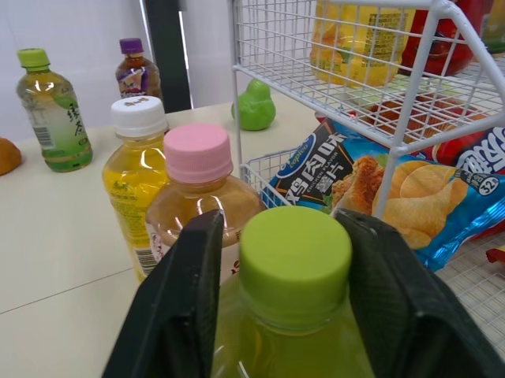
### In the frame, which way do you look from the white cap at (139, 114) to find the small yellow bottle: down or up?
Down.

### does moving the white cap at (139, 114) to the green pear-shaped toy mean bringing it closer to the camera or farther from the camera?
Farther.

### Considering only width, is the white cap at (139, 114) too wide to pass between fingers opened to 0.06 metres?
No.

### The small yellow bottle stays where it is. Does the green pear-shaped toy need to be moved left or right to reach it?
Left.

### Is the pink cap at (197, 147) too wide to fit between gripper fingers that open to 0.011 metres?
Yes.

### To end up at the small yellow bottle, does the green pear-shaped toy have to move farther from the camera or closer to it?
Closer.

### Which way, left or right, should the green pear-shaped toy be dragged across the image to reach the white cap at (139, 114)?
Left.

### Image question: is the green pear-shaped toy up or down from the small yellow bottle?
Up.

